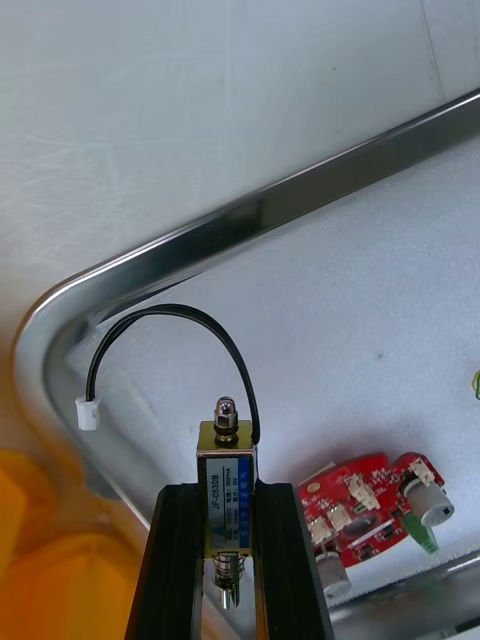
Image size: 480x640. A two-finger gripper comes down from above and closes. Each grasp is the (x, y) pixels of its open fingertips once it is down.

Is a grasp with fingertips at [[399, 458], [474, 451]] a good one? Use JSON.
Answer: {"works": false, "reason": "misses"}

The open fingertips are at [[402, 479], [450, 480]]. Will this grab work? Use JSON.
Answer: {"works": true}

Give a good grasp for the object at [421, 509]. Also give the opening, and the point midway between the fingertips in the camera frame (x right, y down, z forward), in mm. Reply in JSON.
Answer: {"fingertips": [[386, 487], [457, 481]], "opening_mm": 37, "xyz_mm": [88, 79, 178]}

